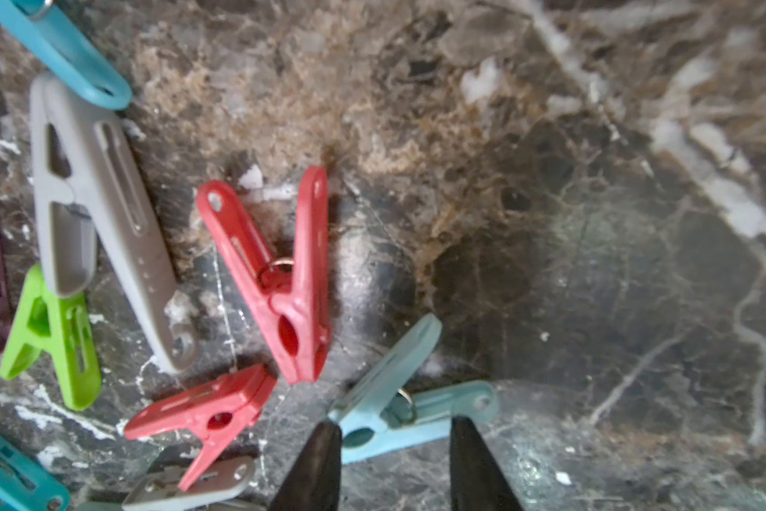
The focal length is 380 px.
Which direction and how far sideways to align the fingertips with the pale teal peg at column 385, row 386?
Left: 0.1 in.
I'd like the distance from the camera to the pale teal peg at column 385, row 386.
4.0 in.
